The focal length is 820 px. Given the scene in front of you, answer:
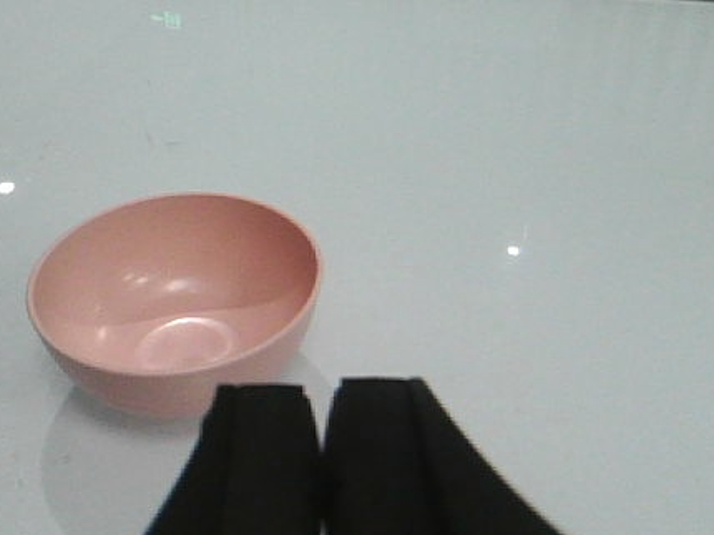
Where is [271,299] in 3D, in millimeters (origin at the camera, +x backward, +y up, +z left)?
(-425, -17, 45)

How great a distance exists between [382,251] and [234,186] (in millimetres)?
120

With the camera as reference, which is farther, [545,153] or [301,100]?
[301,100]

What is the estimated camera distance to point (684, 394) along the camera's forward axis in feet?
1.368

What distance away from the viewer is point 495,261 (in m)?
0.496

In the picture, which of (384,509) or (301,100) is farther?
(301,100)

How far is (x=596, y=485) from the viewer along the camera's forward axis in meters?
0.371

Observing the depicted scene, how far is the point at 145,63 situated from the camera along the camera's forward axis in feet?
2.305

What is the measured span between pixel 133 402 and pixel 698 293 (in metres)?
0.319

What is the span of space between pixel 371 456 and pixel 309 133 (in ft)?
1.749

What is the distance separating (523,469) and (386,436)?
0.967ft

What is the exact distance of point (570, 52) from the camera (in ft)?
2.444

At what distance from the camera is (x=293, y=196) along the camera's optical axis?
21.36 inches

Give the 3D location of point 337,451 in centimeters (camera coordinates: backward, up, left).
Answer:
(-9.6, -2.1, 0.2)

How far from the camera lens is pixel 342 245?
0.501 metres

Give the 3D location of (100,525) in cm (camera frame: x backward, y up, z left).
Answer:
(-34.1, -10.7, 10.6)

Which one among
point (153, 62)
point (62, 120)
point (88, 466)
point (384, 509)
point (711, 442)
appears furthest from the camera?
point (153, 62)

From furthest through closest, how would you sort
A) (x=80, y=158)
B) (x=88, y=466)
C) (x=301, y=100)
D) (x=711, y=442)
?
(x=301, y=100) > (x=80, y=158) > (x=711, y=442) > (x=88, y=466)

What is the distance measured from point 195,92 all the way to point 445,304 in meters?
0.317

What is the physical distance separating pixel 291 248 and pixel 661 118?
1.215ft

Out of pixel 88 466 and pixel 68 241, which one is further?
pixel 68 241

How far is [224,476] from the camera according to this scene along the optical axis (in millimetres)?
90

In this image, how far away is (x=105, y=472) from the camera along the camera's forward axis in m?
0.362
